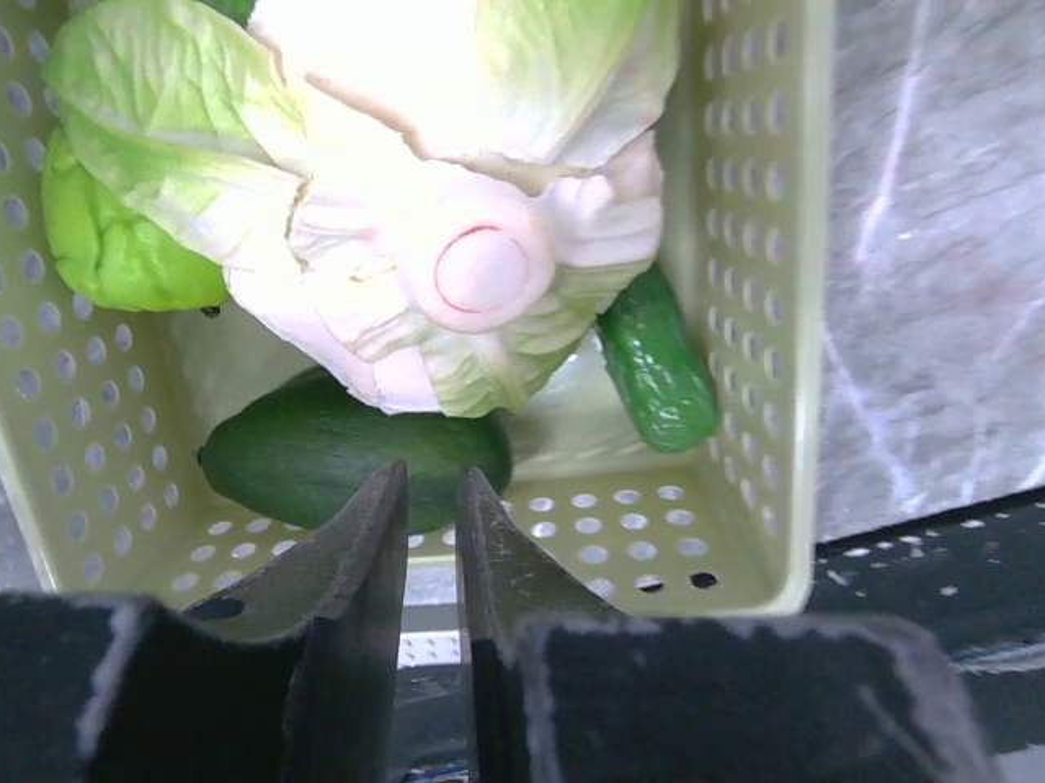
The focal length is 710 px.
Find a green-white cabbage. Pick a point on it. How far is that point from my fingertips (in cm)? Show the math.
Where the fingertips would meet: at (432, 479), depth ~ 14.9 cm
Green-white cabbage: at (389, 150), depth ~ 14.3 cm
Ahead = object depth - fingertip depth = 14.3 - 14.9 = -0.6 cm
Right of the fingertips ~ -0.9 cm
Down from the fingertips ~ -6.7 cm
Total distance = sqrt(ahead**2 + right**2 + down**2) = sqrt((-0.6)**2 + (-0.9)**2 + (-6.7)**2) = 6.8 cm
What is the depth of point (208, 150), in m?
0.150
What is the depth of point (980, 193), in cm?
22.4
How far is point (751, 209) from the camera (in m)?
0.177
